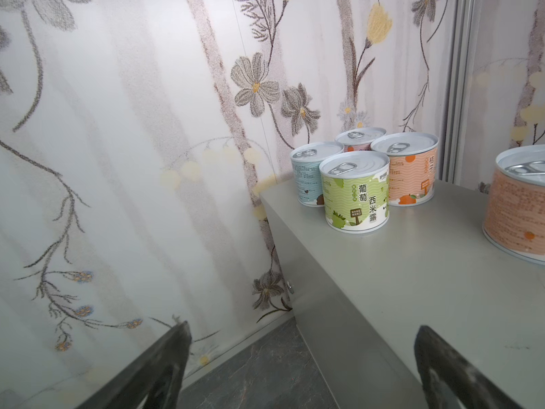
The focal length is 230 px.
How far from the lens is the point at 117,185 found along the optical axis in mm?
407

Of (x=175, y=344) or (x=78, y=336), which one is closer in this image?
(x=175, y=344)

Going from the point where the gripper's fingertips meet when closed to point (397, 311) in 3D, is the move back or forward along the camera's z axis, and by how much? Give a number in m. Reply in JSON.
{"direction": "forward", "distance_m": 0.059}

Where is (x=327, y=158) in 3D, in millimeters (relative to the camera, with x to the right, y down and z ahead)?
(68, -52, 267)

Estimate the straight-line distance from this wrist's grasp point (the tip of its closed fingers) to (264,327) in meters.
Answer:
0.546

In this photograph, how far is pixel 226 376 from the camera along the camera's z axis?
0.513 metres

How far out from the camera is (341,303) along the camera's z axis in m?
0.194

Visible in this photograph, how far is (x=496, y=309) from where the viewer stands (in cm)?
13.3

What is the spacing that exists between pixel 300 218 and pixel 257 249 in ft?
0.918

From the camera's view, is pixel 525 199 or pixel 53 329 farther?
pixel 53 329

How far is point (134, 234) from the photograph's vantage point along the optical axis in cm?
43.8

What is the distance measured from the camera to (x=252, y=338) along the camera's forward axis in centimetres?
57.0

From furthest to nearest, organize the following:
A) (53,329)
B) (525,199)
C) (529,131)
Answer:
(529,131) > (53,329) > (525,199)

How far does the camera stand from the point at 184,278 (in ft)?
1.639

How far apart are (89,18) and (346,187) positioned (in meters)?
0.401

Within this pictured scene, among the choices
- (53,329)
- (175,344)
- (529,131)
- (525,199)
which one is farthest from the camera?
(529,131)

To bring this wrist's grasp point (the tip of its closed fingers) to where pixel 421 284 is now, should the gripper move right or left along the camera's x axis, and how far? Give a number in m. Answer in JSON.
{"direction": "right", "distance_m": 0.104}

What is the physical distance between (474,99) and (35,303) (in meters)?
1.069

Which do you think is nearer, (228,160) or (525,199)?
(525,199)

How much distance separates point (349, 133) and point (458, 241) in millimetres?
212

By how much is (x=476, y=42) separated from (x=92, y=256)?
3.249ft

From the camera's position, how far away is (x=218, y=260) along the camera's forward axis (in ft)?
1.698

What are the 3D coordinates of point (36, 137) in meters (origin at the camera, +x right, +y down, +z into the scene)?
(-0.317, -0.085, 0.354)

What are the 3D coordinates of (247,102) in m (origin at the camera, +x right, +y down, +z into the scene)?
(-0.045, -0.183, 0.444)

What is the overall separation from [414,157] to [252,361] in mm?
514

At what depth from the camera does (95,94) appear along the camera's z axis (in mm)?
362

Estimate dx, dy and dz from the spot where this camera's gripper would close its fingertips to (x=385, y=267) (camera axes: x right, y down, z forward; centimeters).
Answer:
(8.7, 0.1, 9.3)
